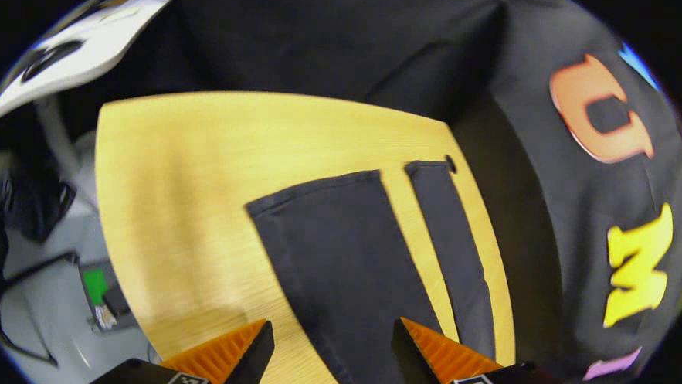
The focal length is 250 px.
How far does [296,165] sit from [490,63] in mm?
587

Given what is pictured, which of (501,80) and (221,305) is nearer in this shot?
(221,305)

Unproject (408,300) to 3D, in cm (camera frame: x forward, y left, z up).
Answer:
(27.3, -8.6, -15.3)

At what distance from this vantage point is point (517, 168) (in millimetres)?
486

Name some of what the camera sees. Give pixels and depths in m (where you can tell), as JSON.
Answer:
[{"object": "grey floor", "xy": [49, 285]}, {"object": "bare wooden table", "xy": [188, 200], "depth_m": 0.179}]

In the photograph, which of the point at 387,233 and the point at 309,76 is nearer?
the point at 387,233

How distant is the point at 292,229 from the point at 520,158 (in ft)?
1.803

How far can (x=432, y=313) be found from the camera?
29.3 centimetres

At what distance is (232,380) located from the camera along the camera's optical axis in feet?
0.218

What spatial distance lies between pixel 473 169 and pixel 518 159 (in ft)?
0.458

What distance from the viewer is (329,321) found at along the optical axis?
20.5 centimetres

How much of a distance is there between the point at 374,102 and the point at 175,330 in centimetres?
79.7

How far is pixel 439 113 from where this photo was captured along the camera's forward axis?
2.169 feet

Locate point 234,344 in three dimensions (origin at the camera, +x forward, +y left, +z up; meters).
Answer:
(0.097, 0.057, -0.089)

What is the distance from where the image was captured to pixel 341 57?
609 mm

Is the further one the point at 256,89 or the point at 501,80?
the point at 256,89

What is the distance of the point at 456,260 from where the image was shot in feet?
1.200

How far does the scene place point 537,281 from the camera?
1.521ft
